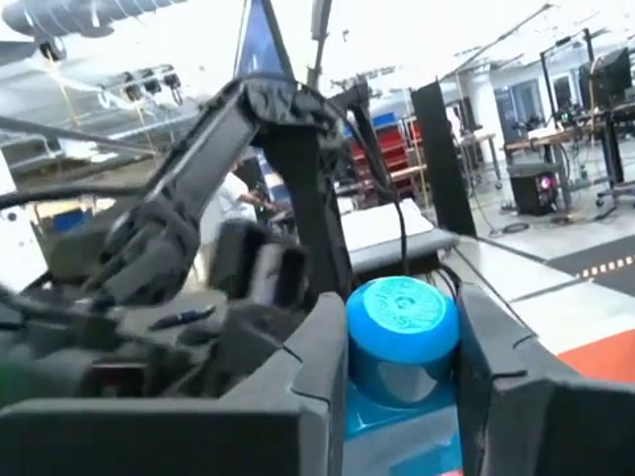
Query: From where this photo was taken, how far away is the surface at (x=412, y=267)? Tell me briefly.
Result: Close to 83 centimetres.
Query: Need to know how much deeper the surface at (x=528, y=155) is than the surface at (x=512, y=290). Answer in a sentence.
Result: My estimate is 202 centimetres.
Query: Let me know the depth of the surface at (x=326, y=173). Tell me briefly.
Result: Estimated at 44 centimetres.
Query: Estimate the extra distance from the camera to the surface at (x=193, y=65) compared with the surface at (x=623, y=117). Tell me briefly.
Result: By about 78 centimetres.
Query: Find the distance between the surface at (x=282, y=31) and the camera. Tell me briefly.
Result: Somewhere near 65 centimetres.
